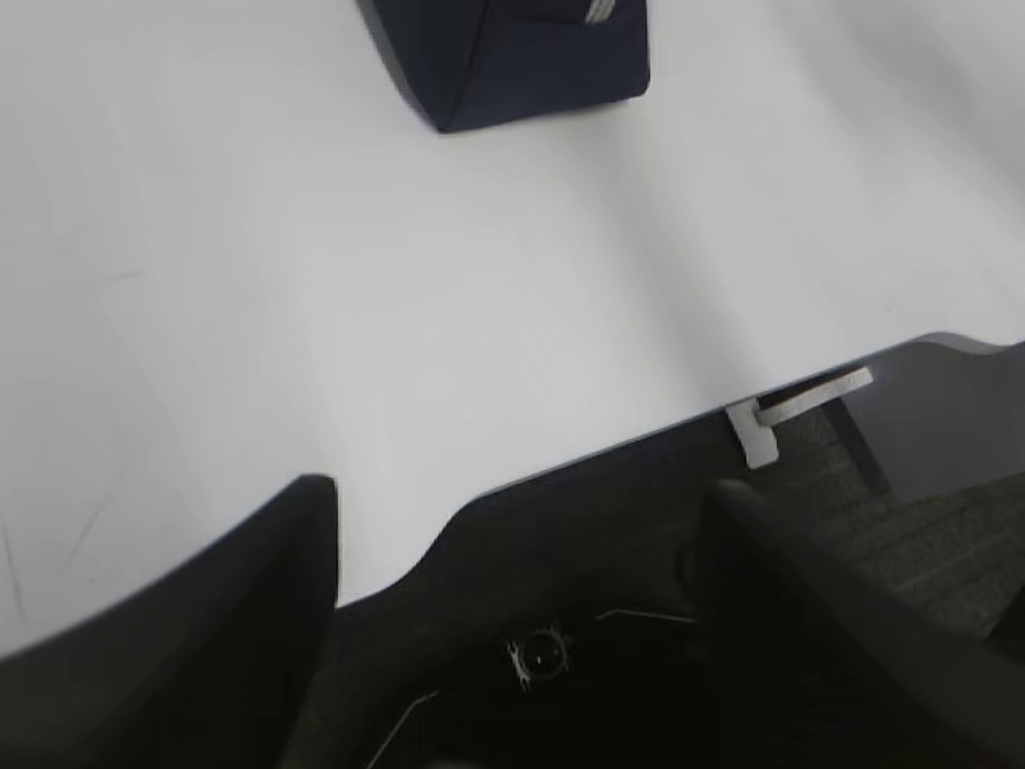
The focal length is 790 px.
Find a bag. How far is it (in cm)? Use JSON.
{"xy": [486, 63], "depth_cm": 39.9}
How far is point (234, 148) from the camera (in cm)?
41.1
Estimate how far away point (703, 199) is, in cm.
47.4
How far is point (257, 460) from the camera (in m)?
0.36
